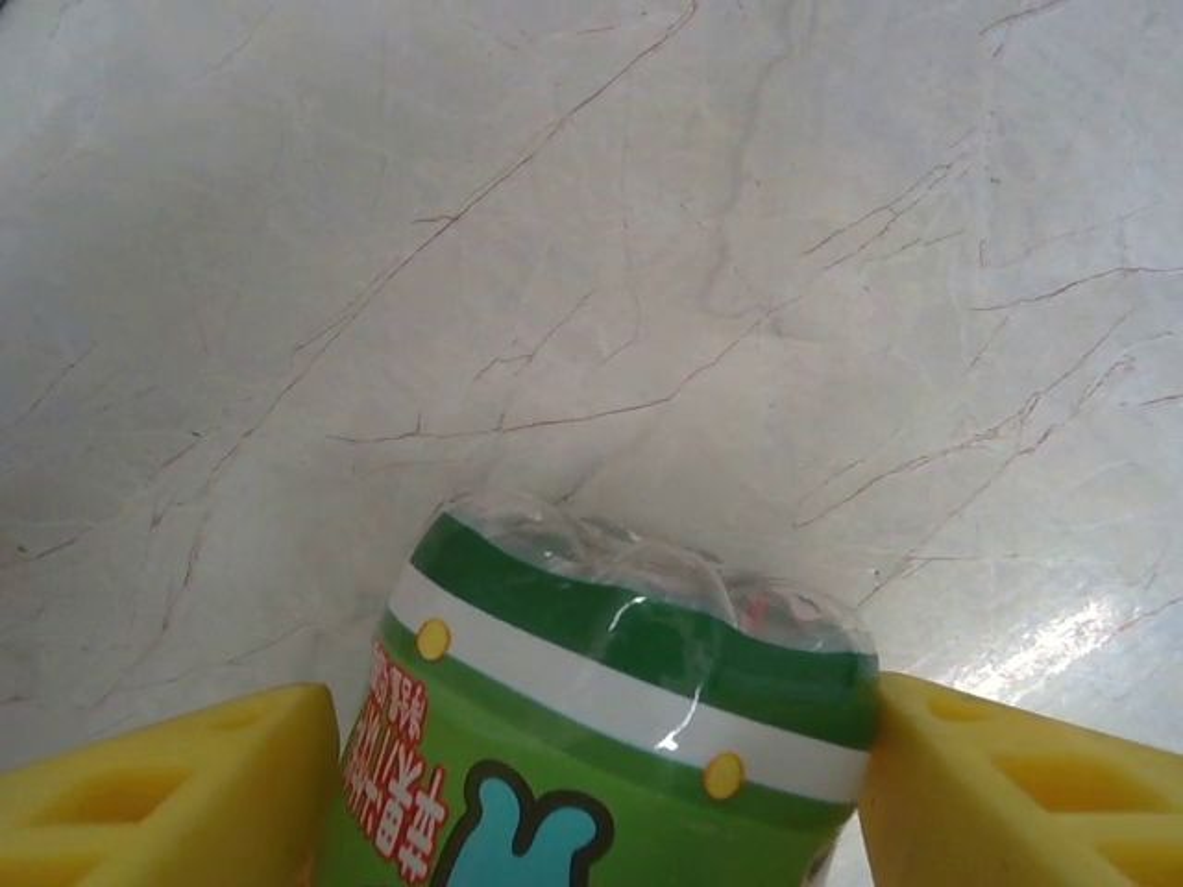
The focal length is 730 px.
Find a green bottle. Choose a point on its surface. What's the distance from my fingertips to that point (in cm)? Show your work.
Where the fingertips would meet: at (587, 720), depth: about 9.3 cm
Green bottle: at (601, 706), depth: about 6.9 cm
Ahead = object depth - fingertip depth = 6.9 - 9.3 = -2.4 cm
Right of the fingertips: about 0.1 cm
Down from the fingertips: about -1.0 cm
Distance = sqrt(ahead^2 + right^2 + down^2) = sqrt((-2.4)^2 + 0.1^2 + (-1.0)^2) = 2.6 cm
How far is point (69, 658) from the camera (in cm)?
12.7
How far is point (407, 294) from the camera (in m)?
0.13
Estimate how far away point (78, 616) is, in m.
0.13
